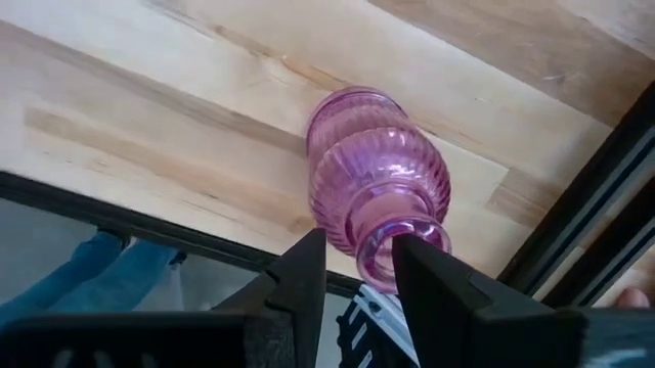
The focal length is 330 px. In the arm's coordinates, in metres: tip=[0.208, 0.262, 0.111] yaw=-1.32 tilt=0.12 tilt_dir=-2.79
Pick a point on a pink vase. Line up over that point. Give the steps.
Pink vase: pixel (379, 184)
Going straight down, the gripper lands at: (365, 238)
Gap right in the picture ≈ 0.008 m
Gap up in the picture ≈ 0.009 m
Picture right, in the arm's axes = (cos(yaw), sin(yaw)) = (cos(-1.32), sin(-1.32)) = (0.248, -0.969)
Picture up, in the arm's axes = (-sin(yaw), cos(yaw)) = (0.969, 0.248)
Move = gap right × picture right + gap up × picture up = 0.008 × (0.248, -0.969) + 0.009 × (0.969, 0.248) = (0.011, -0.006) m
New position = tip + move = (0.208, 0.262) + (0.011, -0.006) = (0.219, 0.256) m
Distance to move = √(0.011² + (-0.006)²) = 0.013 m
Lined up to begin with (within 0.02 m)? 0.013 < 0.02, so yes
